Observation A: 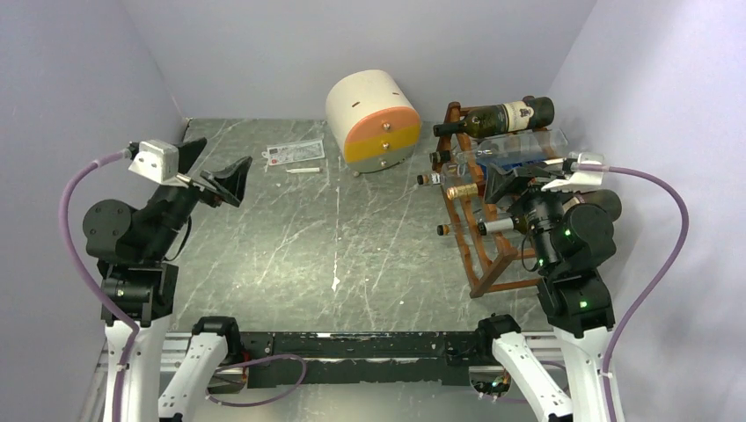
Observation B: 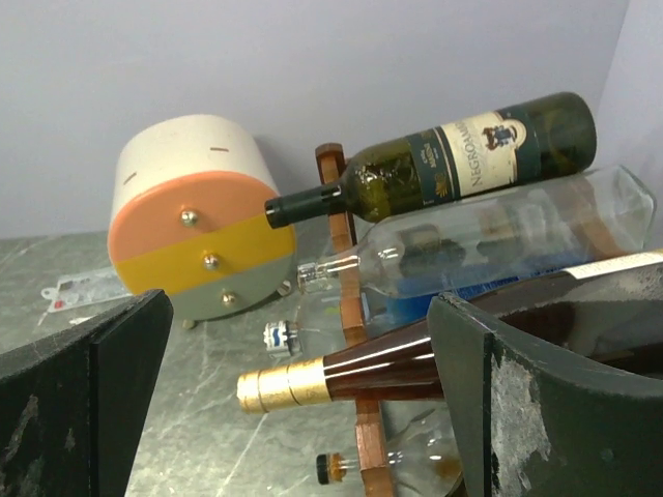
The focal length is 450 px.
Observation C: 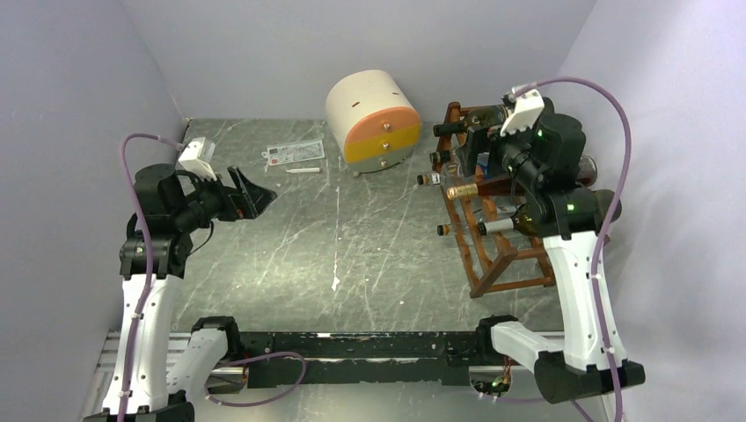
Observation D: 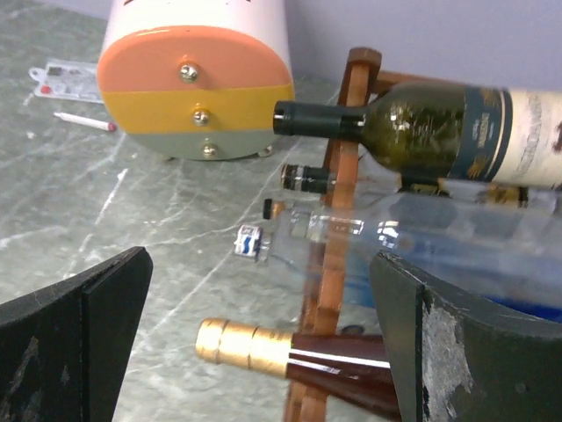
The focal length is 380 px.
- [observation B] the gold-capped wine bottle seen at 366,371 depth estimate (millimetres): 283
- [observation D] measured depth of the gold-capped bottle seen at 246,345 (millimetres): 239
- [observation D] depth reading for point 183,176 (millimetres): 585
